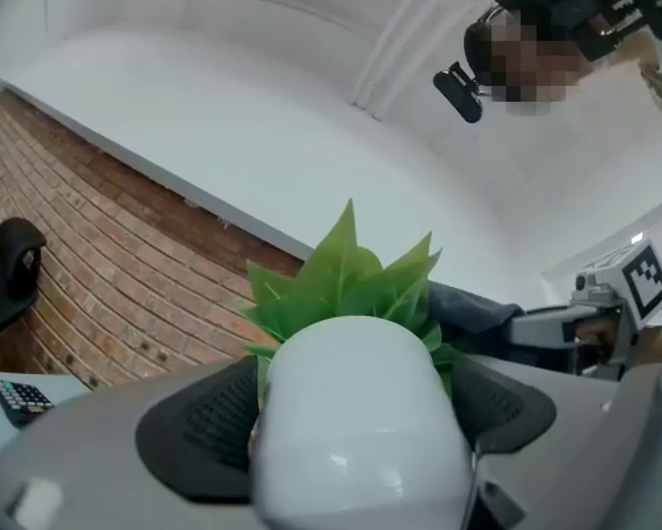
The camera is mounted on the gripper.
<question>I want to know how far the spot at column 233, row 267 is from the camera.
(A) 0.640 m
(B) 0.301 m</question>
<answer>A</answer>
<question>Estimate how far from the lens the spot at column 434, row 413 is.
(A) 0.187 m
(B) 0.058 m
(C) 0.104 m
(D) 0.335 m</question>
<answer>B</answer>
<question>the spot at column 478, row 265 vs the pot at column 362, row 444, which is further away
(A) the pot at column 362, row 444
(B) the spot at column 478, row 265</question>
<answer>B</answer>
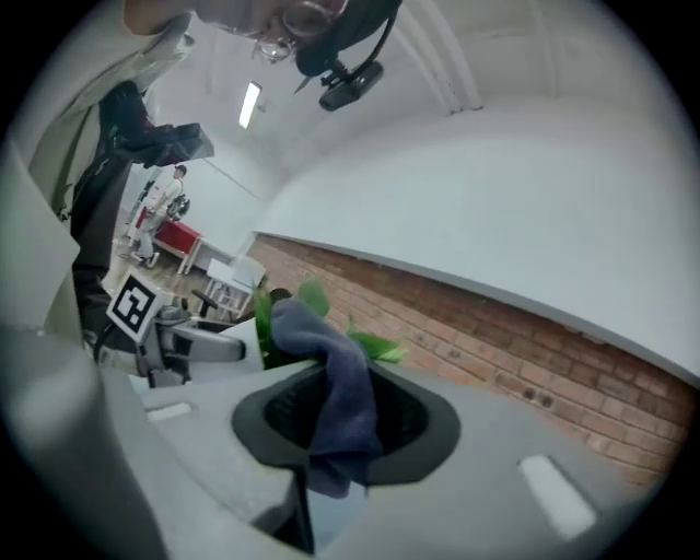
<question>I want to know how far the cloth at column 339, row 393 is from the camera.
(A) 0.039 m
(B) 0.018 m
(C) 0.086 m
(D) 0.187 m</question>
<answer>C</answer>
<question>Estimate how far from the lens the spot at column 463, row 216 is.
(A) 0.992 m
(B) 1.962 m
(C) 0.502 m
(D) 0.254 m</question>
<answer>C</answer>
<question>the spot at column 363, row 135 vs the spot at column 456, row 289, which is further away
(A) the spot at column 456, row 289
(B) the spot at column 363, row 135</question>
<answer>B</answer>
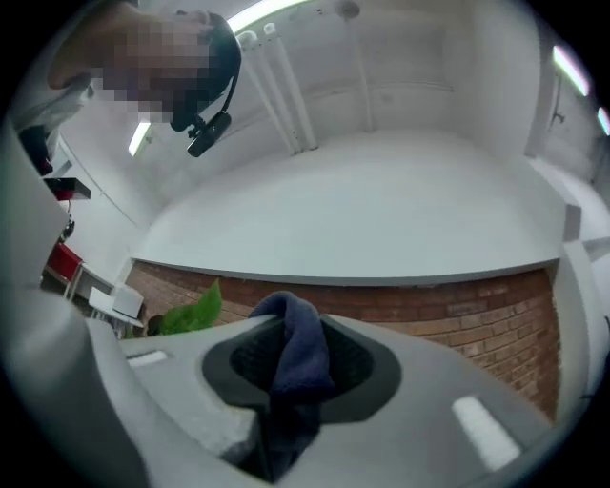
<question>I want to know how far the dark cloth at column 296, row 354 is from the camera.
(A) 0.078 m
(B) 0.037 m</question>
<answer>A</answer>
<question>Estimate how far from the lens the spot at column 284, row 306 is.
(A) 0.141 m
(B) 0.101 m</question>
<answer>B</answer>
<question>the spot at column 328, row 325 vs the spot at column 417, row 221, which is further away
(A) the spot at column 328, row 325
(B) the spot at column 417, row 221</question>
<answer>B</answer>
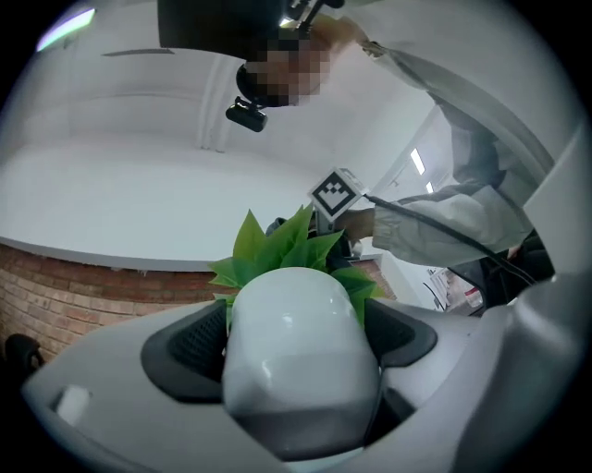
<question>I want to know how far the spot at column 255, row 339 is from the camera.
(A) 0.133 m
(B) 0.029 m
(C) 0.062 m</question>
<answer>C</answer>
<question>Estimate how far from the lens the pot at column 296, row 342 is.
(A) 0.035 m
(B) 0.058 m</question>
<answer>B</answer>
<question>the spot at column 343, row 115 vs the spot at column 260, row 315, which is further away
(A) the spot at column 343, row 115
(B) the spot at column 260, row 315</question>
<answer>A</answer>
